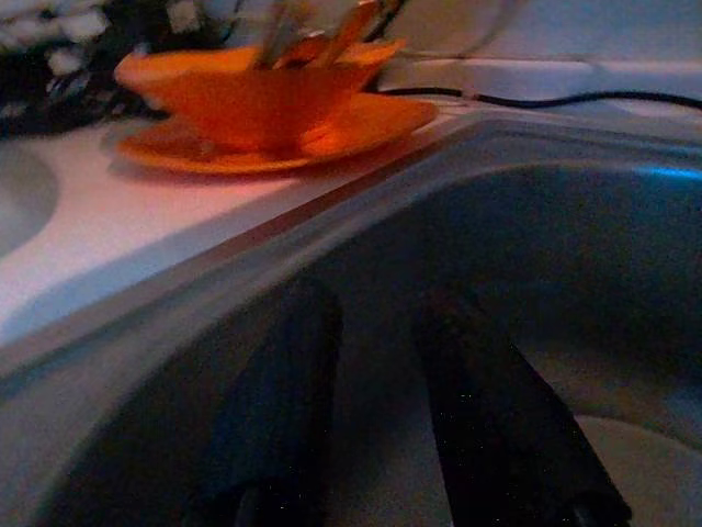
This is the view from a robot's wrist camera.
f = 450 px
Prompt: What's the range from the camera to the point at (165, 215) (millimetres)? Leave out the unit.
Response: 243

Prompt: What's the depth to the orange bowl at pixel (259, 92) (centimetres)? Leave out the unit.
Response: 24.7

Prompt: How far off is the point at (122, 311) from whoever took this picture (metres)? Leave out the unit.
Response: 0.166

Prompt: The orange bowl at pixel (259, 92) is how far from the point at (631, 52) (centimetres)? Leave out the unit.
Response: 28.6

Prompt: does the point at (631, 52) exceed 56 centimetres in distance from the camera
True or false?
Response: False

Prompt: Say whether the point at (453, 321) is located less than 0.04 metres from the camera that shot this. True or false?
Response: False

